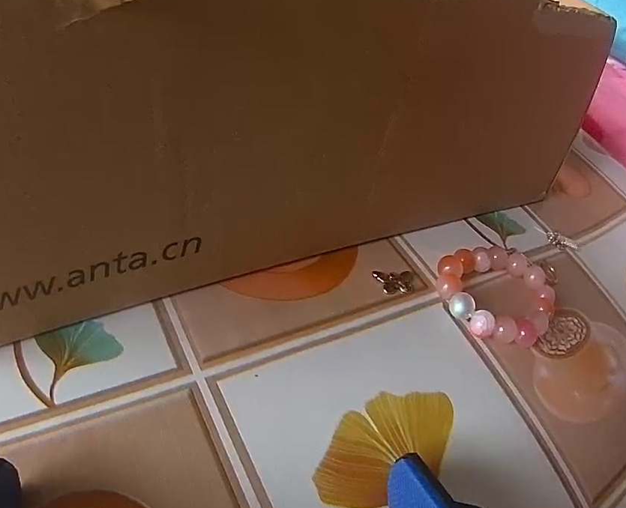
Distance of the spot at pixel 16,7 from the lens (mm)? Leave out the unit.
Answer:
66
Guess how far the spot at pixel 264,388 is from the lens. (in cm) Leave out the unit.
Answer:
12.9
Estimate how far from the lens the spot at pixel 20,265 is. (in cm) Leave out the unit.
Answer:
10.6
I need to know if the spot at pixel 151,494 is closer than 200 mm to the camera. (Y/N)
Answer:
Y.
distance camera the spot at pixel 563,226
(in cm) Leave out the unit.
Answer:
22.9
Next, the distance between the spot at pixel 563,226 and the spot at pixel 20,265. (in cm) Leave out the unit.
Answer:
25.2
